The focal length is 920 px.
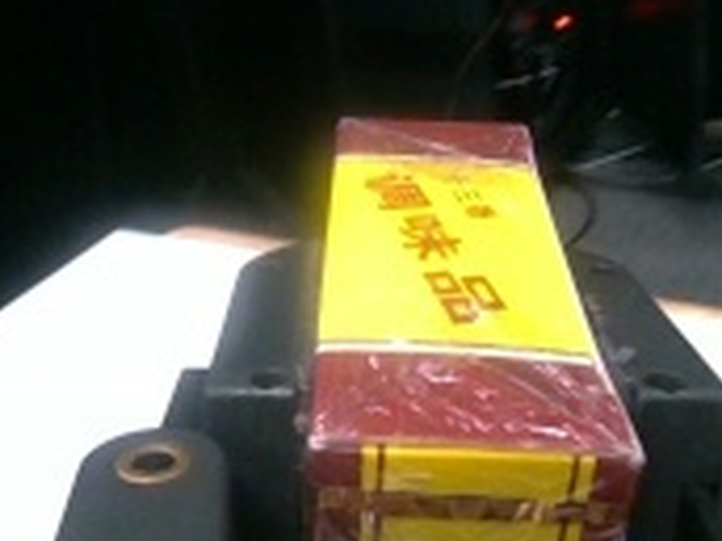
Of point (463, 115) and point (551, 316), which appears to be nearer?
point (551, 316)

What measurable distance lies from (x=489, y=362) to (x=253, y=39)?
162.9cm

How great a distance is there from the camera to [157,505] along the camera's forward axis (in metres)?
0.07

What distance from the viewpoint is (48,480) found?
481 mm

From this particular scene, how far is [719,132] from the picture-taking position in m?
2.21

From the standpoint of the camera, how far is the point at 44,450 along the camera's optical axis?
0.50 metres

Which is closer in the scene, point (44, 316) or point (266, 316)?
point (266, 316)

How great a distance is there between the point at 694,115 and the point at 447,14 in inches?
20.11

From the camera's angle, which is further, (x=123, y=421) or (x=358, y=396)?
(x=123, y=421)

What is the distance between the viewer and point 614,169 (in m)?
2.17

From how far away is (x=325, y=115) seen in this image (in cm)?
163.1

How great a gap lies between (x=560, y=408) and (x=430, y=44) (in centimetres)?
163.7

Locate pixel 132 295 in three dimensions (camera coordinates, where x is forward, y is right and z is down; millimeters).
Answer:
(645, -163, 18)

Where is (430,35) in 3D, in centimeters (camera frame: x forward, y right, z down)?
(163.8, 12.3, -42.0)

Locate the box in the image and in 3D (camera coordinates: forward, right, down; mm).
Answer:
(463, 471), at (64, 7, 14)

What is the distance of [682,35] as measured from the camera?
66.51 inches

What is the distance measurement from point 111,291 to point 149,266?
0.126ft

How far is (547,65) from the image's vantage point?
80.18 inches
